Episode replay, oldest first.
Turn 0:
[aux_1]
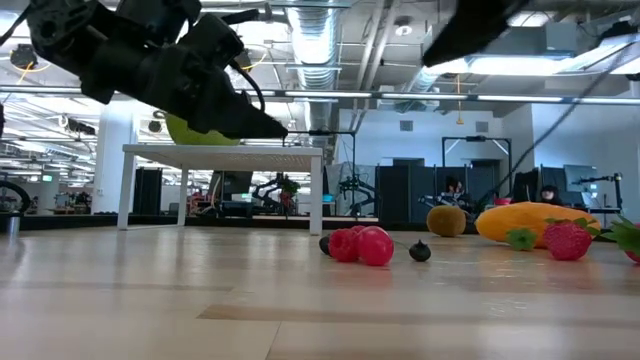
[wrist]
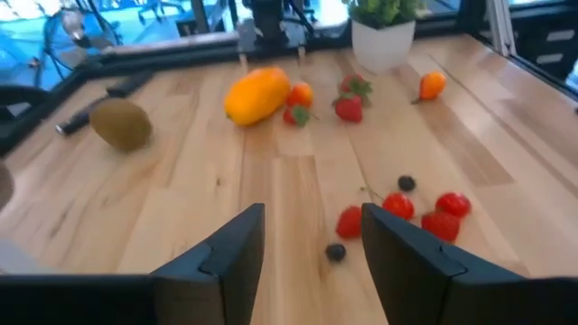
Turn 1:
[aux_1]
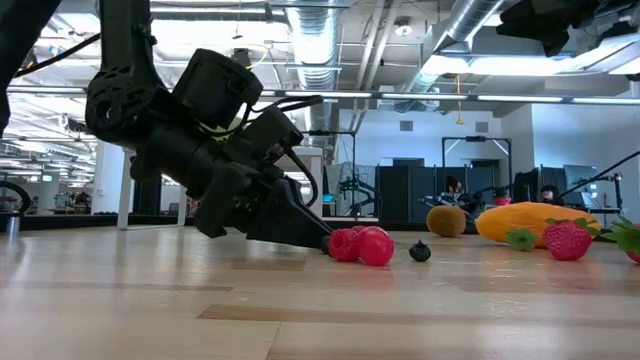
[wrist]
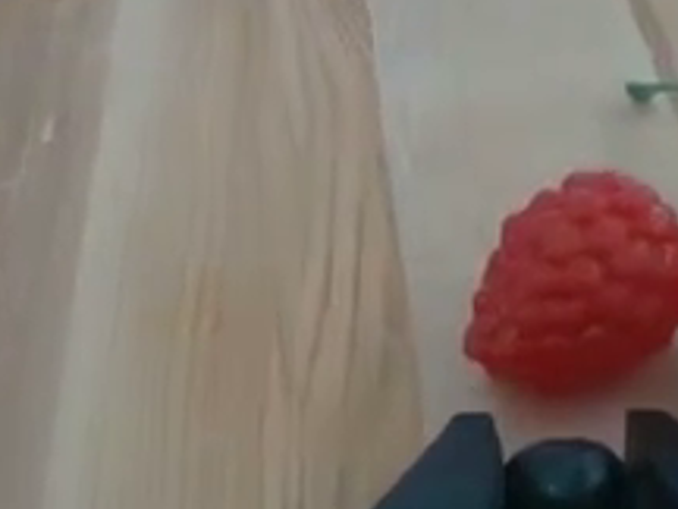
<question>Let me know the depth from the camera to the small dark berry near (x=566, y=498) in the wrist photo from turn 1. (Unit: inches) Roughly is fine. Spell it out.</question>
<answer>four inches</answer>
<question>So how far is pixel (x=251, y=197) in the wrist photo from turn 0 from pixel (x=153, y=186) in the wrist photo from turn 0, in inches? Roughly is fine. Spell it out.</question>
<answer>four inches</answer>
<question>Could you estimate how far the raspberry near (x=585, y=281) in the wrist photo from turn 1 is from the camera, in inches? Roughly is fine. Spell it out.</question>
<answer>four inches</answer>
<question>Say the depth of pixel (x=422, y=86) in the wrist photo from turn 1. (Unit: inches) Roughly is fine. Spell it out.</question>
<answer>six inches</answer>
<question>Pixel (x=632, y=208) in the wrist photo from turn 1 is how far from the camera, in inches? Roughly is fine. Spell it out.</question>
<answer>four inches</answer>
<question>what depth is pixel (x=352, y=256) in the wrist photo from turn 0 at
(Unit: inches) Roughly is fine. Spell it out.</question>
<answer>nine inches</answer>
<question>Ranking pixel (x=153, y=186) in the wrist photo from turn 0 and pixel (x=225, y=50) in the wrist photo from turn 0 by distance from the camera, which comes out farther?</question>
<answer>pixel (x=225, y=50) in the wrist photo from turn 0</answer>
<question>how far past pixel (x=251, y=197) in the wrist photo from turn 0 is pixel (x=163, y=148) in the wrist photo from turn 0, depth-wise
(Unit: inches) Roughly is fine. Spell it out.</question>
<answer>three inches</answer>
